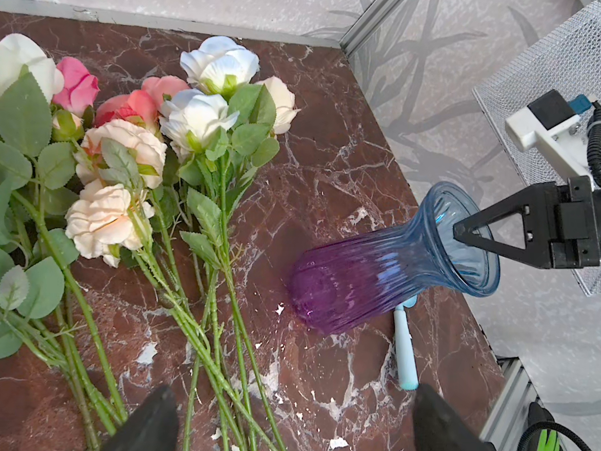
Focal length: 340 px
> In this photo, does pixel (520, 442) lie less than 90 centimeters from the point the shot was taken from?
yes
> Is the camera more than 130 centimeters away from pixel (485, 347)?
no
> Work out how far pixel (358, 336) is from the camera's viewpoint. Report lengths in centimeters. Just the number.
49.4
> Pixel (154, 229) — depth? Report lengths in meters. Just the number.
0.358
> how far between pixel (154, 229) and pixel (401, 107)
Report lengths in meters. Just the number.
0.608
